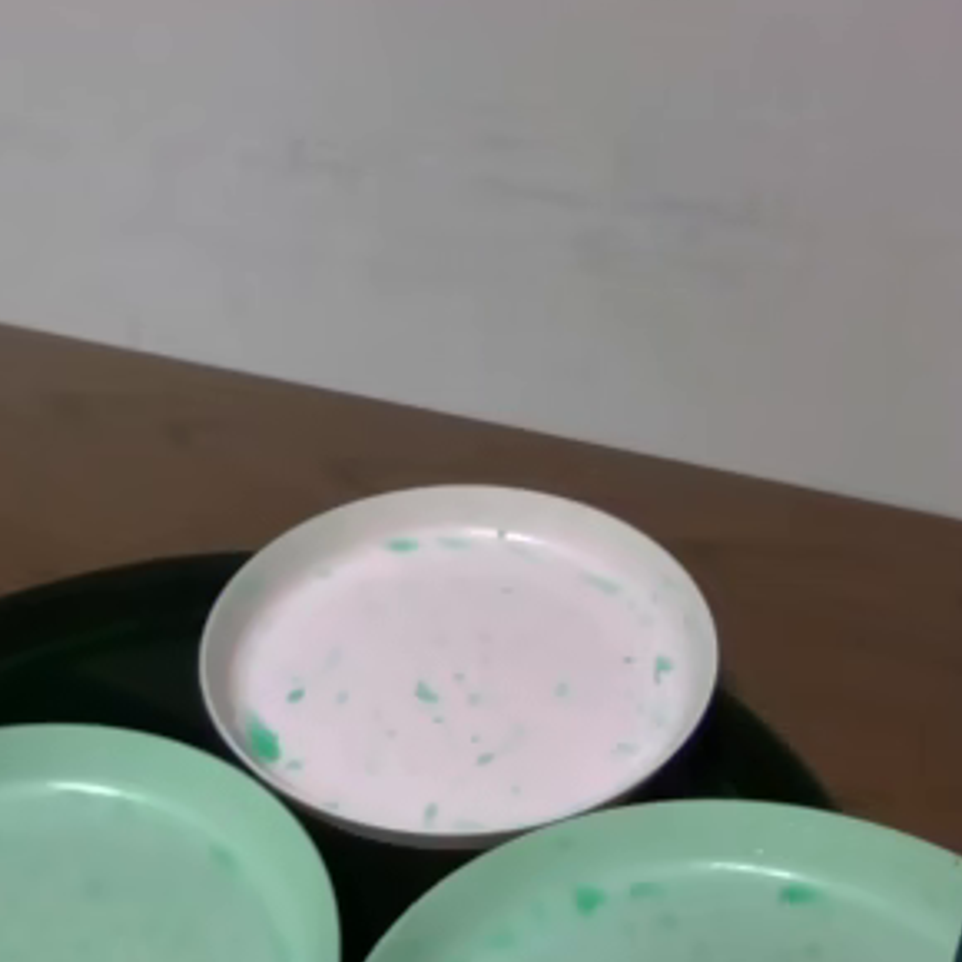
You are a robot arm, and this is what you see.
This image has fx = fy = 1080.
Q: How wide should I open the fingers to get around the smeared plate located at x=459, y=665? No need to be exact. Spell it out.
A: Eighteen centimetres
